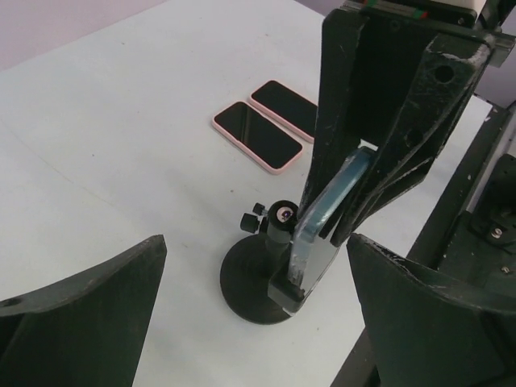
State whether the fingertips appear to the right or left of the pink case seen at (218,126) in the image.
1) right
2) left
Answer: 1)
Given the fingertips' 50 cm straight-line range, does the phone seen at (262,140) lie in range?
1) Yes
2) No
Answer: 1)
